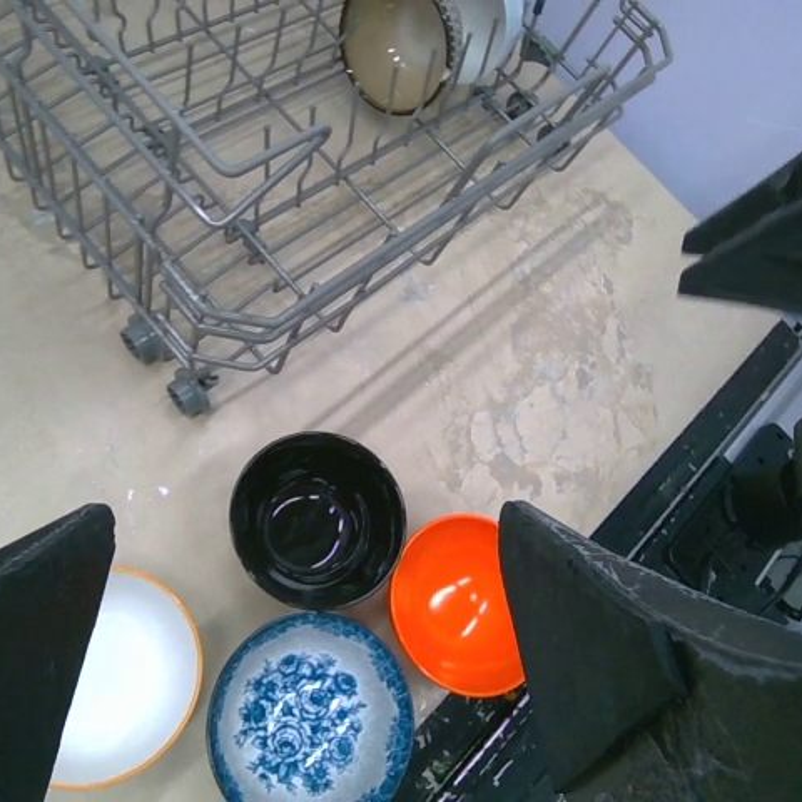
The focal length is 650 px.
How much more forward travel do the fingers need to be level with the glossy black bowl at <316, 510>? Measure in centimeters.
About 16.9 centimeters, forward only.
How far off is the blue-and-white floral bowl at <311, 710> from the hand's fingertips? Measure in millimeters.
Estimated at 308 millimeters.
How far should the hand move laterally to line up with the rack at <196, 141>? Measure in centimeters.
5.1 centimeters left, approximately.
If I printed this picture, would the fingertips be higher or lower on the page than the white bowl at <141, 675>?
The fingertips are higher in the picture.
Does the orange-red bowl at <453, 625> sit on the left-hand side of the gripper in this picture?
No.
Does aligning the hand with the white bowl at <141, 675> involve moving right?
No.
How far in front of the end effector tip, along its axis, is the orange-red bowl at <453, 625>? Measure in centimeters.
Close to 10.3 centimeters.
